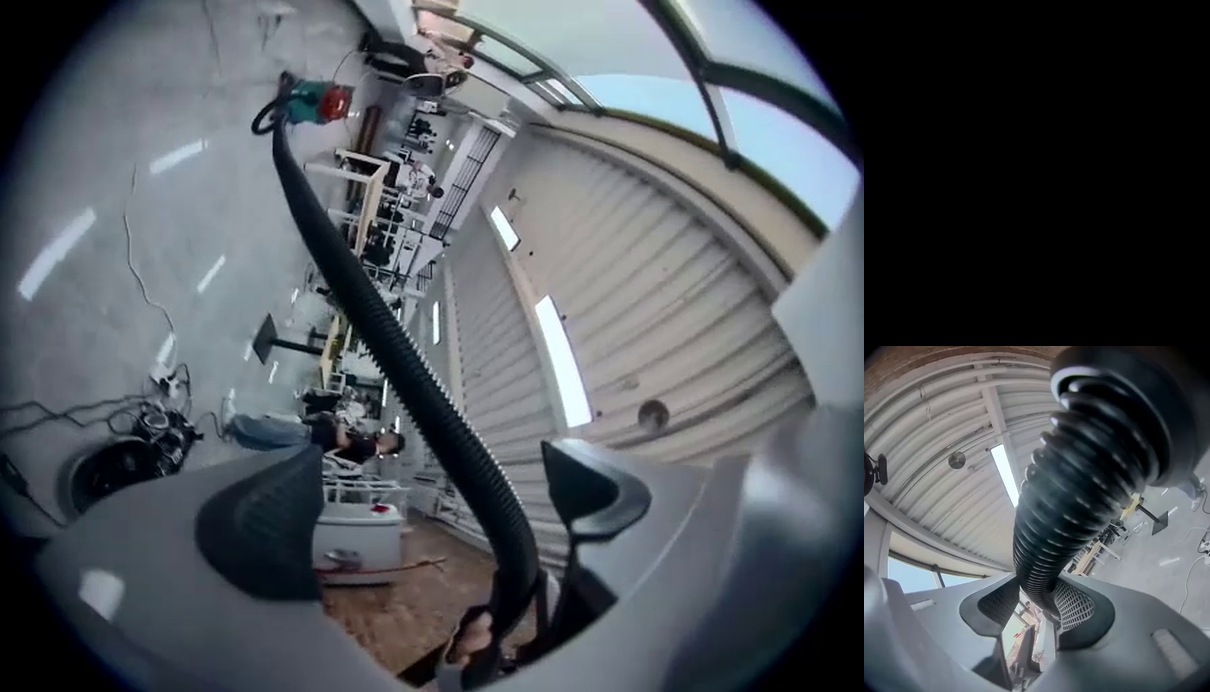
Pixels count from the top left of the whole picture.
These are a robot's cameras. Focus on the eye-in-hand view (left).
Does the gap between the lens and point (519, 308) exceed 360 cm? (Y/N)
N

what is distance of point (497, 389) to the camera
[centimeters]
Depth: 270.4 cm.

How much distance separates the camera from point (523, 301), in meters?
About 2.267 m from the camera.

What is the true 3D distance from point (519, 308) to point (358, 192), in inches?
150.3 in or so.

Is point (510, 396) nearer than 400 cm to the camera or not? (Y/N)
Y

